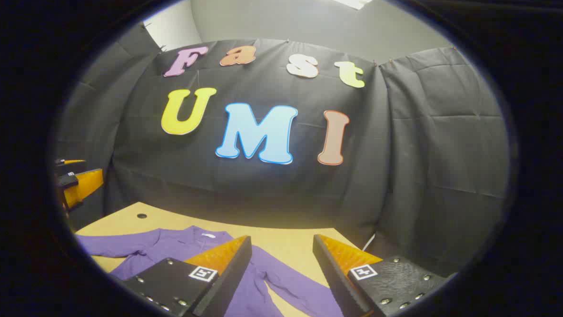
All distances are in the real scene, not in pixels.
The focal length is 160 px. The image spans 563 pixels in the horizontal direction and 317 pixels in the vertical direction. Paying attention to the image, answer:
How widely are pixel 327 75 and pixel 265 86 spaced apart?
38.4 centimetres

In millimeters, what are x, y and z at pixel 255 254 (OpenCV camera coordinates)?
(-88, 353, 403)

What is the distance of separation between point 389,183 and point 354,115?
0.469 meters

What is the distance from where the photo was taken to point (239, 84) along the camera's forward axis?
2.289ft

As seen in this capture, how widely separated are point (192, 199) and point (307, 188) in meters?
0.568

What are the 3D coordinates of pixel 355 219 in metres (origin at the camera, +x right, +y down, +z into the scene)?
(0.405, 0.368, 0.700)

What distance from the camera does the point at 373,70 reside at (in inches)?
31.07

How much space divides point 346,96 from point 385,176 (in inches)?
21.54

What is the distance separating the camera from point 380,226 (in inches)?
25.04

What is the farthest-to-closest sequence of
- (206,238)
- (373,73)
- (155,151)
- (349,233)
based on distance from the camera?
1. (373,73)
2. (349,233)
3. (155,151)
4. (206,238)

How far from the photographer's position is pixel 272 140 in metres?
0.670

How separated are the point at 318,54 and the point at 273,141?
0.767 meters

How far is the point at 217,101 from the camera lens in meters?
0.681

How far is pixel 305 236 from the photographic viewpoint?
0.608 metres

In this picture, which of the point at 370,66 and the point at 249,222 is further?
the point at 370,66

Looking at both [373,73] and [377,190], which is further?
[373,73]

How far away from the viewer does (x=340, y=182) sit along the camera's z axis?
73.6 centimetres

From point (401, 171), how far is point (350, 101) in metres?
0.512

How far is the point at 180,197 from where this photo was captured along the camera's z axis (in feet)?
2.022

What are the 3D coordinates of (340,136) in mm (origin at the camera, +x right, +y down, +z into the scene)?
(301, -132, 728)

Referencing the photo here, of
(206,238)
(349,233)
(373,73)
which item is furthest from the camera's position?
(373,73)

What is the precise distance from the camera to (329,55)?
786 mm

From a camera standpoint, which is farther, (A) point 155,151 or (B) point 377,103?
(B) point 377,103
